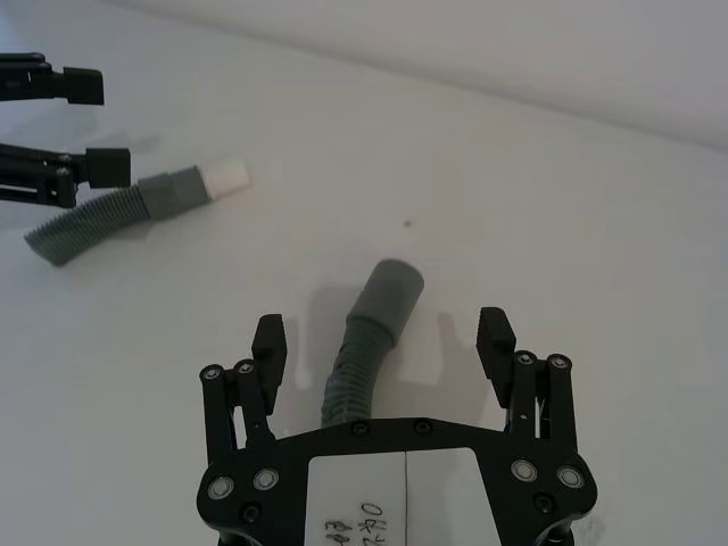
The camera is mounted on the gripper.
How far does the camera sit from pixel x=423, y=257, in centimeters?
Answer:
26.7
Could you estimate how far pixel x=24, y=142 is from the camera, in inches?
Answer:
13.0
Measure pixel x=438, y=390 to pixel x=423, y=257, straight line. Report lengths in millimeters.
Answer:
82
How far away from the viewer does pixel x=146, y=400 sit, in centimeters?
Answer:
22.0
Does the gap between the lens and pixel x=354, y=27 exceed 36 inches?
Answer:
No
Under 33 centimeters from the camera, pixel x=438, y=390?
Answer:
Yes
